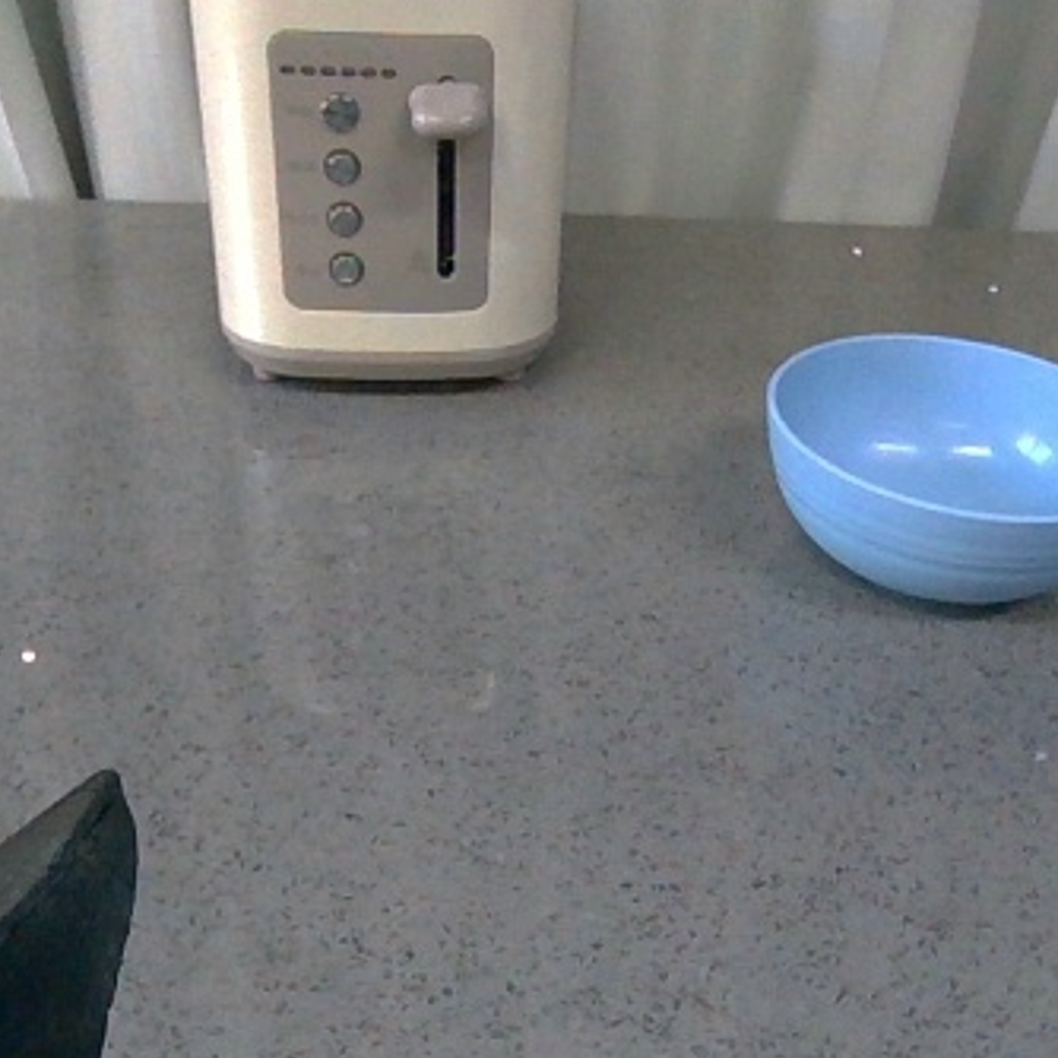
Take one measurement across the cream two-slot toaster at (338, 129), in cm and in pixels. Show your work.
Physical size ≈ 14.2 cm
Opposite edges: (204, 129), (565, 129)
Size in pixels = 565 - 204 = 361 px
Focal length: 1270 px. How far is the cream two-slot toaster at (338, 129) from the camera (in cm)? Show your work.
Distance from the camera = focal length × physical size / size in pixels = 1270 × 14.2 / 361 = 50.0 cm
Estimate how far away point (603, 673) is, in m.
0.401
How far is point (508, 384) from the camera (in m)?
0.575
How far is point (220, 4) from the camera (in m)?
0.464
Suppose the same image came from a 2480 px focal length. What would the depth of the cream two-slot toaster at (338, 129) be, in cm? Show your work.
Distance from the camera = focal length × physical size / size in pixels = 2480 × 14.2 / 361 = 97.6 cm
